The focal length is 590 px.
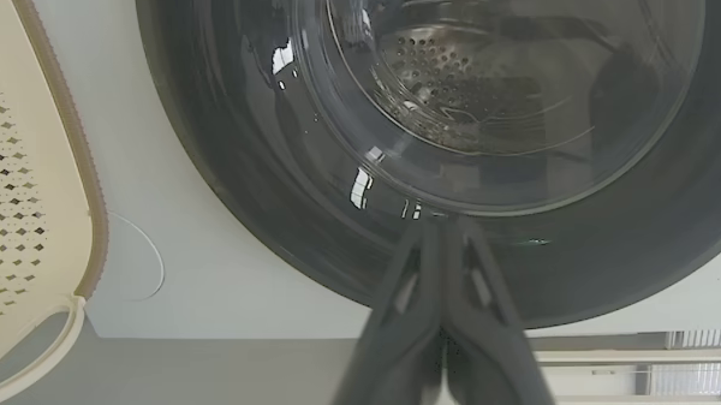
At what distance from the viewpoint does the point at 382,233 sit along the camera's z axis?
45.2cm

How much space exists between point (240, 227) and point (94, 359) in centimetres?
26.2

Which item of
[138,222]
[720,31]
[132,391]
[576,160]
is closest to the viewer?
[720,31]

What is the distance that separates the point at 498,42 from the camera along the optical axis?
0.396 m

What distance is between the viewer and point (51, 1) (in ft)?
1.467

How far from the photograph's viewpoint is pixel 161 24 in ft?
1.293

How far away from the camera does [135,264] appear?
574 mm

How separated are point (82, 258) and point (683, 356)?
1234 mm

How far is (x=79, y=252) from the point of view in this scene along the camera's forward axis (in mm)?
477

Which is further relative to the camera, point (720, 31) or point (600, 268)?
point (600, 268)

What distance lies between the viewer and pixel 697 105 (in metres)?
0.356

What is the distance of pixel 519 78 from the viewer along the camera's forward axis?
40.3 centimetres

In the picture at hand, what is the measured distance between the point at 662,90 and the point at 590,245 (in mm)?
126

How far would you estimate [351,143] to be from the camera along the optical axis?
0.449m

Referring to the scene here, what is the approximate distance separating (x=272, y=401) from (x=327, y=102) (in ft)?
2.551

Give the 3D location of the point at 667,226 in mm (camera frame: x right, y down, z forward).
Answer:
(220, 20, 392)

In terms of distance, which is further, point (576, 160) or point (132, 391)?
point (132, 391)

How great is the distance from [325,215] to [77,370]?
35.0cm

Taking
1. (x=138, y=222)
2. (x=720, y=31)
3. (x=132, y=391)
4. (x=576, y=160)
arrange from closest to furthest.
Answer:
(x=720, y=31) → (x=576, y=160) → (x=138, y=222) → (x=132, y=391)

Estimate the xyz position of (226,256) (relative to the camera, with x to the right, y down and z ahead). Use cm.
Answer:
(-11.3, 4.6, 54.5)

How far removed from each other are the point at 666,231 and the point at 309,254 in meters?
0.263

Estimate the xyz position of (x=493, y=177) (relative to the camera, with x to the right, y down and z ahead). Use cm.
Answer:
(10.3, -1.8, 43.9)

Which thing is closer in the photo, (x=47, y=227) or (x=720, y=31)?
(x=720, y=31)
